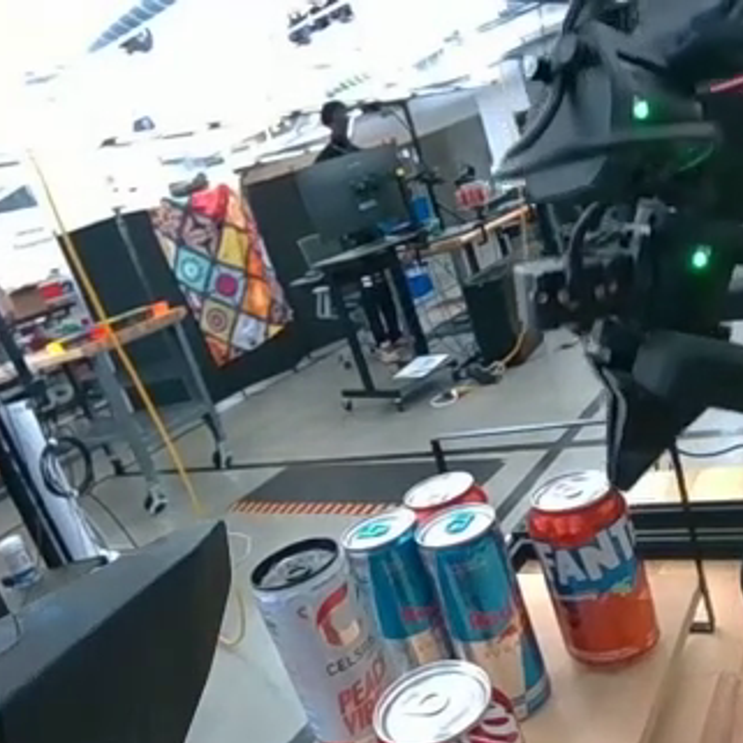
compared to the blue-and-silver can at (464, 547), the orange can at (582, 531) is more to the right in this shot.
Left/right direction to push the orange can at (582, 531) to the silver-topped can at (313, 609): left.
Gripper direction (vertical, image) to get away from the silver-topped can at (313, 609): up.
